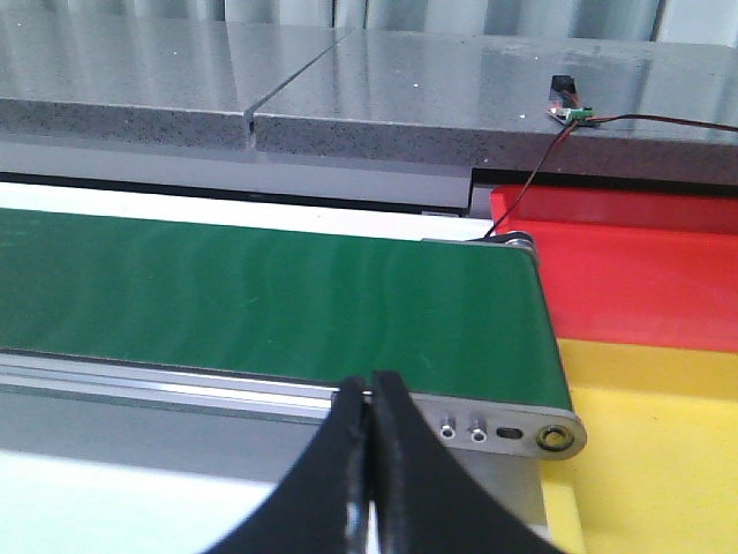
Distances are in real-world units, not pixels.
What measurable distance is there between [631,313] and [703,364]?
0.305 feet

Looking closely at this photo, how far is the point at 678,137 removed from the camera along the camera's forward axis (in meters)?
0.518

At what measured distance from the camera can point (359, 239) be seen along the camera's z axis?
0.387 metres

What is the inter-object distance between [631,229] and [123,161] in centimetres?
52.7

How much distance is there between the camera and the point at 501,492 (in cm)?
30.0

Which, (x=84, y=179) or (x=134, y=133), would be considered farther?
(x=84, y=179)

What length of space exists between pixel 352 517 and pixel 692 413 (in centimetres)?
34.8

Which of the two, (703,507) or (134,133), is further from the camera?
(134,133)

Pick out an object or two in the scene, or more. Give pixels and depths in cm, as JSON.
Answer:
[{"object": "yellow tray", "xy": [645, 461], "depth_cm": 31.5}, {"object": "small wired sensor", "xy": [565, 104], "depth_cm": 57.3}, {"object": "red tray", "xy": [629, 270], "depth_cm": 49.6}]

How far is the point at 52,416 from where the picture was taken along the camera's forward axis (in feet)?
1.116

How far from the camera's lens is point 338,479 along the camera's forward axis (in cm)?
7.6

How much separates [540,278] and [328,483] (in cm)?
29.9

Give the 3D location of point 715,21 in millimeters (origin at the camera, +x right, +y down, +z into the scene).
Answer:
(704, -487, 1149)

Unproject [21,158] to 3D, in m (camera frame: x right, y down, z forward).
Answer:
(-0.374, -0.114, 0.624)

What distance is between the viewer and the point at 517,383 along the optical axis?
267 mm

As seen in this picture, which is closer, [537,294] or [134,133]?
[537,294]

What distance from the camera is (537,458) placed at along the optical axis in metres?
0.261

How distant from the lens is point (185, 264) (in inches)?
14.00
